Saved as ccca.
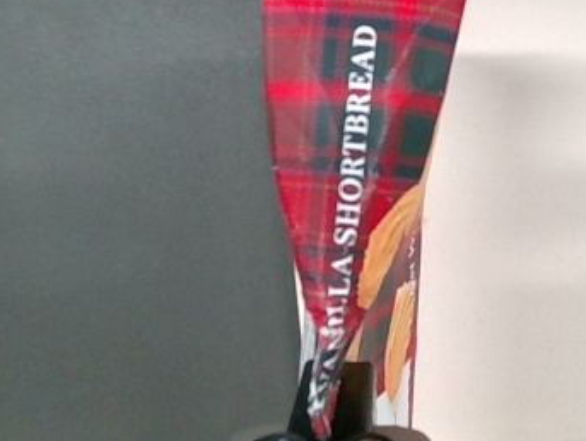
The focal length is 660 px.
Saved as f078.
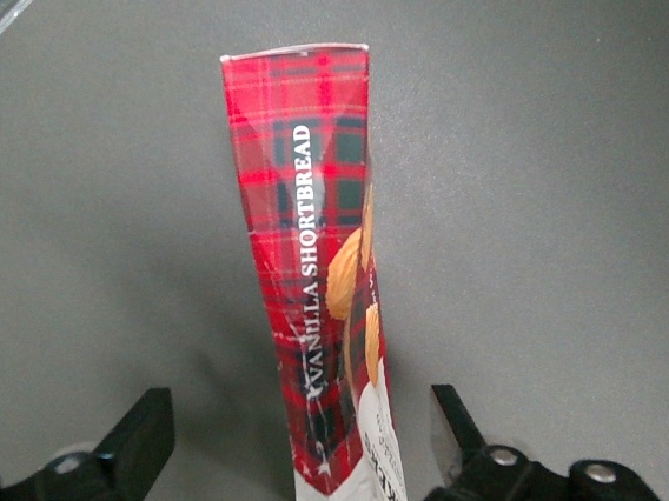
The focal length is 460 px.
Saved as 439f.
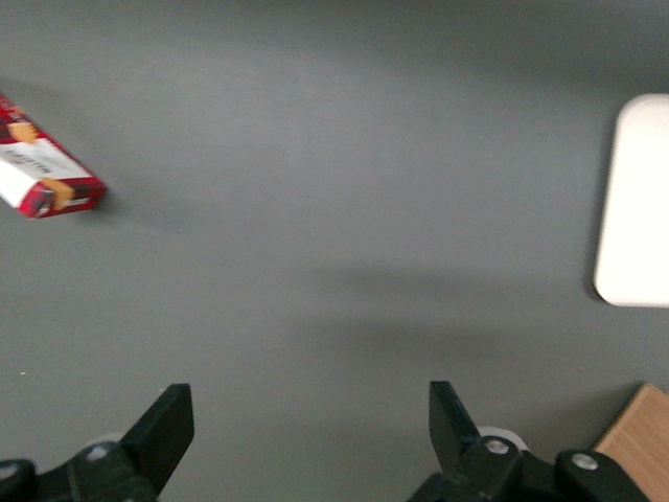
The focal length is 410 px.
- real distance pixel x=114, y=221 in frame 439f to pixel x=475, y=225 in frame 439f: 48.0 cm
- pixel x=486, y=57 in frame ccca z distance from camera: 31.7 cm
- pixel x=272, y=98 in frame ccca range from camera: 13.1 cm
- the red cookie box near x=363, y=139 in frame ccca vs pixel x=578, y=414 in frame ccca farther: pixel x=578, y=414 in frame ccca
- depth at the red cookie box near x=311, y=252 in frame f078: 11.8 cm
